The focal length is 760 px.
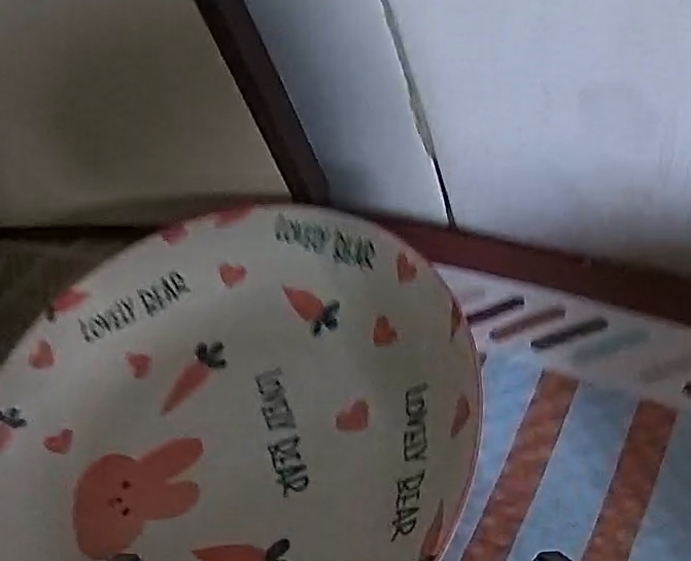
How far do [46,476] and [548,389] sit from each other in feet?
0.61

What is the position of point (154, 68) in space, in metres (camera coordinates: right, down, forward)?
(-0.069, -0.079, 0.269)

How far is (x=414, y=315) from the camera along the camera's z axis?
0.820 feet

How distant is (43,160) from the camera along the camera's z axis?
13.42 inches

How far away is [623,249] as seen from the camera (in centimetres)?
26.6

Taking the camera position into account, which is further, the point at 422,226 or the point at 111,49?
the point at 422,226

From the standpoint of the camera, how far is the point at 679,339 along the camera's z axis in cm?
23.7

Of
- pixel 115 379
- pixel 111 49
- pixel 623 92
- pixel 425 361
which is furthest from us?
pixel 115 379

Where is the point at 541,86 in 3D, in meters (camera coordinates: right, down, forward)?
(0.061, -0.062, 0.231)

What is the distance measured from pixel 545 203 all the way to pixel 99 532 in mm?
199

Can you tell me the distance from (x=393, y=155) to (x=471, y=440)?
127mm

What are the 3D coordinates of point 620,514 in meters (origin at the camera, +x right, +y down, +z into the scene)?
(0.081, 0.066, 0.205)

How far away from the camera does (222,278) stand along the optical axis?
0.30 meters

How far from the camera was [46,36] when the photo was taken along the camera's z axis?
27.3cm

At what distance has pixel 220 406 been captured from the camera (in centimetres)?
27.2

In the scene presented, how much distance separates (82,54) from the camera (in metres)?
0.28

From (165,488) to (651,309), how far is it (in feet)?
0.59

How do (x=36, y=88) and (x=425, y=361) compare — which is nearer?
(x=425, y=361)

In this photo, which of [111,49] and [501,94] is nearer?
[501,94]

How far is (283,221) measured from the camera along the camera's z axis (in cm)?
29.0

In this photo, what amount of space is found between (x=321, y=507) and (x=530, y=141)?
0.14 metres

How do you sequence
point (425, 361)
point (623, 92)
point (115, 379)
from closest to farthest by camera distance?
point (623, 92)
point (425, 361)
point (115, 379)

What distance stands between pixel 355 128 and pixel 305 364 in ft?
0.30
